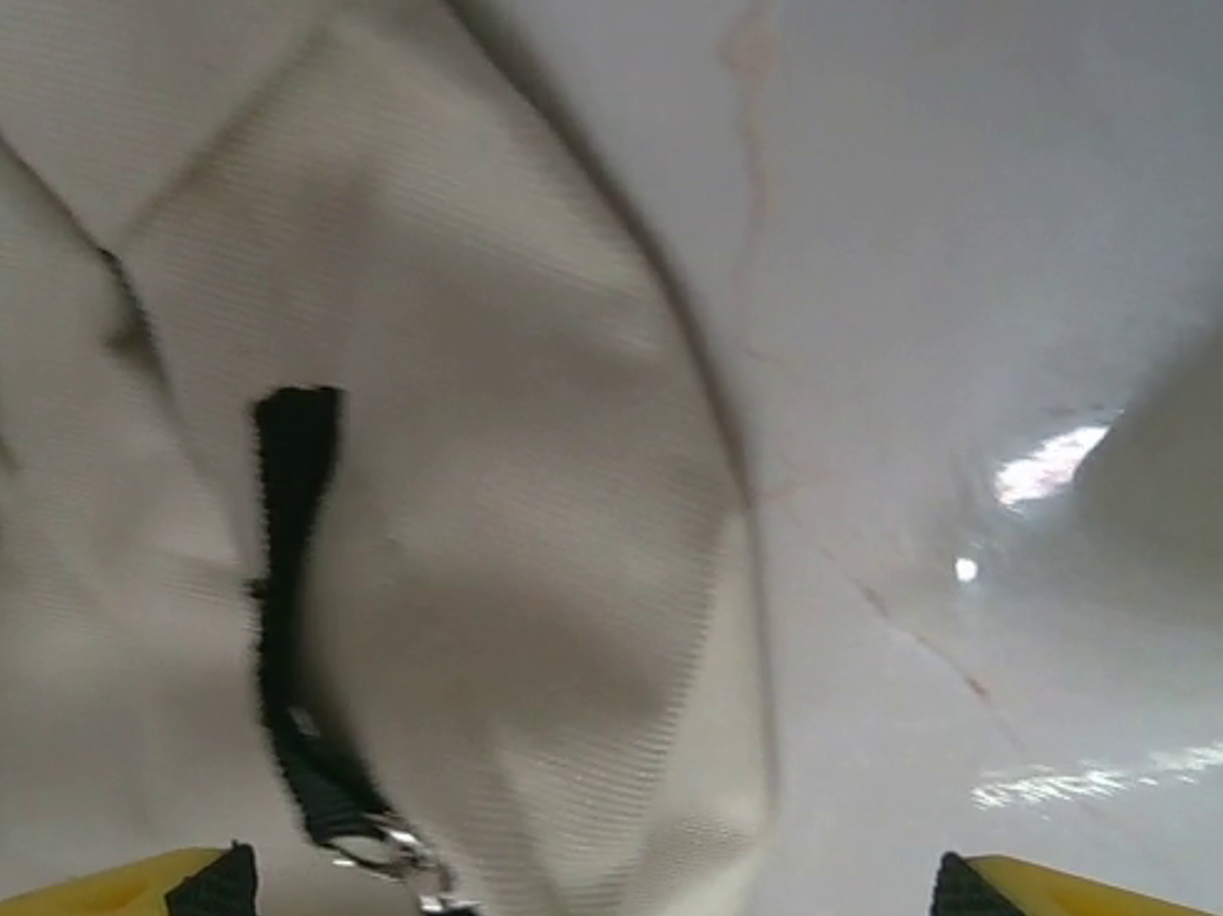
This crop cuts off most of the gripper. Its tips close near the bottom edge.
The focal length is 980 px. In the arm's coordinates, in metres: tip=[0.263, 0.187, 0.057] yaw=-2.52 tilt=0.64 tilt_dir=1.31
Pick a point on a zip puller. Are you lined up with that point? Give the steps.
Zip puller: pixel (385, 847)
Where the gripper would land, going straight down: (681, 755)
Gap right in the picture ≈ -0.022 m
Gap up in the picture ≈ -0.004 m
Picture right, in the arm's axes = (cos(yaw), sin(yaw)) = (cos(-2.52), sin(-2.52)) = (-0.813, -0.582)
Picture up, in the arm's axes = (-sin(yaw), cos(yaw)) = (0.582, -0.813)
Move = gap right × picture right + gap up × picture up = -0.022 × (-0.813, -0.582) + (-0.004) × (0.582, -0.813) = (0.016, 0.016) m
New position = tip + move = (0.263, 0.187) + (0.016, 0.016) = (0.279, 0.203) m
Length of the move = √(0.016² + 0.016²) = 0.023 m
Lined up (within 0.02 m)? 0.023 ≥ 0.02, so no
